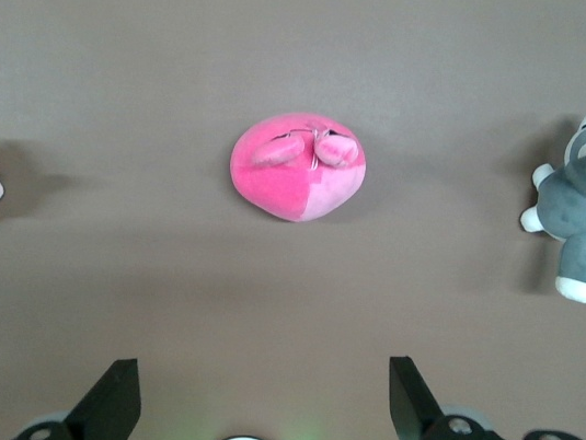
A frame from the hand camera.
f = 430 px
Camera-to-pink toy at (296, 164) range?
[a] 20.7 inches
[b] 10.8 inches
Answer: a
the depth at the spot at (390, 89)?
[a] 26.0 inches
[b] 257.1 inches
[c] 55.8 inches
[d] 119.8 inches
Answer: a
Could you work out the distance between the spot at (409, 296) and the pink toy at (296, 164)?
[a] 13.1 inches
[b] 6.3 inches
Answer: a
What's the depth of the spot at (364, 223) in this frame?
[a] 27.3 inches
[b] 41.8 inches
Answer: a
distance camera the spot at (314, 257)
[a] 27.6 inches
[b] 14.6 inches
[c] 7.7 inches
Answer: a
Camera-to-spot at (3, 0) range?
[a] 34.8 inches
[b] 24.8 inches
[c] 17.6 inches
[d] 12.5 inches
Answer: b
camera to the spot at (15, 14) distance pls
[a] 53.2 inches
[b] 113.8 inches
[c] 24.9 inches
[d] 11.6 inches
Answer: c
